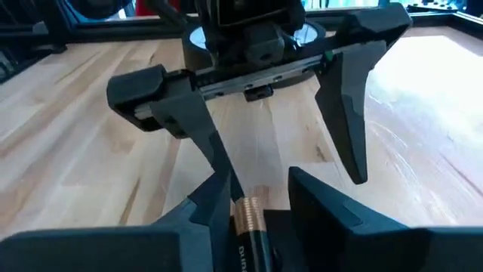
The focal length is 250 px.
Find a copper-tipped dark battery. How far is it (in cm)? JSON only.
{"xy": [253, 246], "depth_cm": 10.5}
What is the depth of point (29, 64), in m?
0.387
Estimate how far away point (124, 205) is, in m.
0.173
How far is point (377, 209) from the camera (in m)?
0.164
